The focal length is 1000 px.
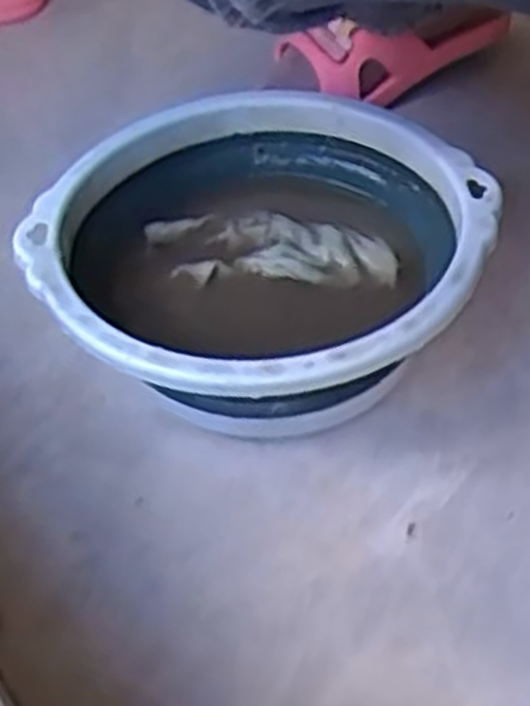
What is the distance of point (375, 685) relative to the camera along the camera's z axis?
0.439 metres

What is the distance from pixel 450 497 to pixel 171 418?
159mm

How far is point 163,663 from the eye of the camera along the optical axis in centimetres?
45.3

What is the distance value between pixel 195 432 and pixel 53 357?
0.339ft

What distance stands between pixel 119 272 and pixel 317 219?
119 mm

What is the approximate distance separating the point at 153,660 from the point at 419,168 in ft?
0.986

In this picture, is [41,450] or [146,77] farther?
[146,77]

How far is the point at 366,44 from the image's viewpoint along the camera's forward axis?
72.0cm

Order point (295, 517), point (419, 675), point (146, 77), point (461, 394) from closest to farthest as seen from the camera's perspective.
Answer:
point (419, 675)
point (295, 517)
point (461, 394)
point (146, 77)

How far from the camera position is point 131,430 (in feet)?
1.817

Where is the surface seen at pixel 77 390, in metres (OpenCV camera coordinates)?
(-0.106, 0.021, 0.578)

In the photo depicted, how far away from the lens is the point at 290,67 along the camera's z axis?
0.747 meters

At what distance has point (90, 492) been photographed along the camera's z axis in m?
0.522

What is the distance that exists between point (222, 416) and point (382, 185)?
175mm

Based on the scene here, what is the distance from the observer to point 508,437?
0.525 meters

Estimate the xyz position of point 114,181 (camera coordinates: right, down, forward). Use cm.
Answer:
(-8.7, -9.9, 58.1)

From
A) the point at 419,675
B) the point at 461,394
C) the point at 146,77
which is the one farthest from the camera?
the point at 146,77

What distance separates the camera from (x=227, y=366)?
455mm

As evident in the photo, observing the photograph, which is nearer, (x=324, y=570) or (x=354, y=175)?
(x=324, y=570)

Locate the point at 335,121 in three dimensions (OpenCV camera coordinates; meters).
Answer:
(0.043, -0.140, 0.600)

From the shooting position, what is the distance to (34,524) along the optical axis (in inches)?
19.88

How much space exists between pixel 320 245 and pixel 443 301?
119mm

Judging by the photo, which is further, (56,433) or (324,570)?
(56,433)
